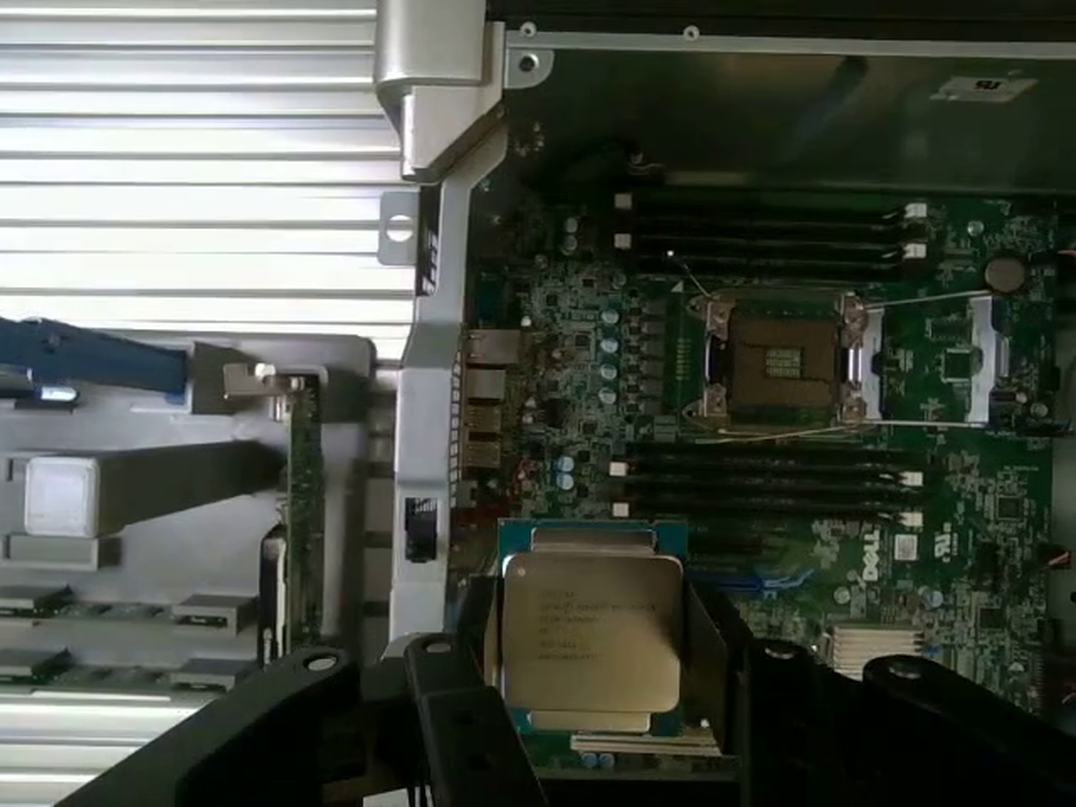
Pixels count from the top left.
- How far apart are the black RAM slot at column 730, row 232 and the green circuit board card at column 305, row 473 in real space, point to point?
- Somewhere around 24.6 cm.
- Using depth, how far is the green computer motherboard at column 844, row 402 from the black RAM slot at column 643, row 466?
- It comes to 11.1 cm.
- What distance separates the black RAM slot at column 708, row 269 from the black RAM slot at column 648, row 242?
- I get 3.5 cm.
